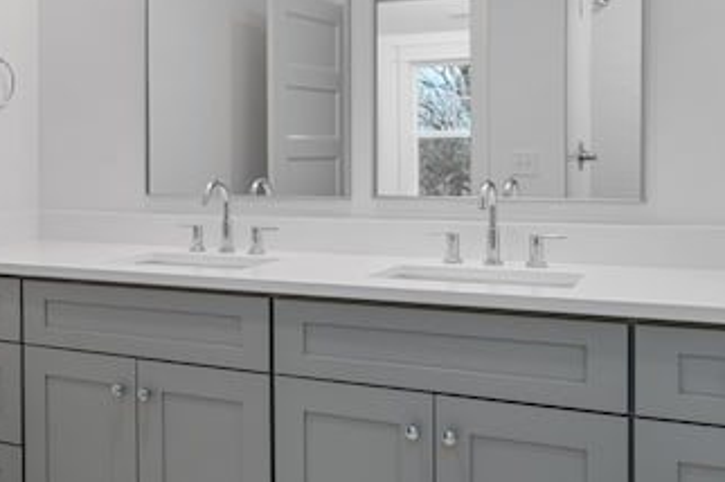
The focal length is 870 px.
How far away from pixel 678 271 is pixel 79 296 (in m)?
1.48

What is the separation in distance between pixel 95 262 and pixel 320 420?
0.79m

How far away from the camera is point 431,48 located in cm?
244

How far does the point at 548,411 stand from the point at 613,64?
960 millimetres

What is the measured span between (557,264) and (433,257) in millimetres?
327

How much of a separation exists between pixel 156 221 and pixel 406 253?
32.9 inches

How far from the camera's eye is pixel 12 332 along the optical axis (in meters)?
2.30

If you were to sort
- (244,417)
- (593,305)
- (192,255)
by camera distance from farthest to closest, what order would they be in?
(192,255) > (244,417) > (593,305)

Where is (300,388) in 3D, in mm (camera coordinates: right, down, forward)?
(-143, 329, 1981)

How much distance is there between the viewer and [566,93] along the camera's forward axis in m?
2.31

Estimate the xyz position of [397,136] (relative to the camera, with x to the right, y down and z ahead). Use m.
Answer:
(0.10, -0.30, 2.49)

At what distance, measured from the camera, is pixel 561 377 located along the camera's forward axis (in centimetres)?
177

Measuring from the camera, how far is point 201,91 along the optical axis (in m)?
2.71

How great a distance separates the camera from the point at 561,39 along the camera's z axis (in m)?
2.30

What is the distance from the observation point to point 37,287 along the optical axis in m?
2.25

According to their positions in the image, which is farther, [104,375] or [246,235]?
[246,235]

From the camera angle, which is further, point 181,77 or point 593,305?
point 181,77

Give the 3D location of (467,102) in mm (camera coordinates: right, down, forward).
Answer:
(280, -378, 2394)

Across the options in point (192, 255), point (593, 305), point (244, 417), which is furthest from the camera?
point (192, 255)

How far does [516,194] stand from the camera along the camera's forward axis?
7.80 feet

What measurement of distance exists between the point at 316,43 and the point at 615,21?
2.72 ft

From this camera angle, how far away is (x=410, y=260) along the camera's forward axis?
7.99ft

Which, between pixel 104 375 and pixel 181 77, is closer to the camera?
pixel 104 375
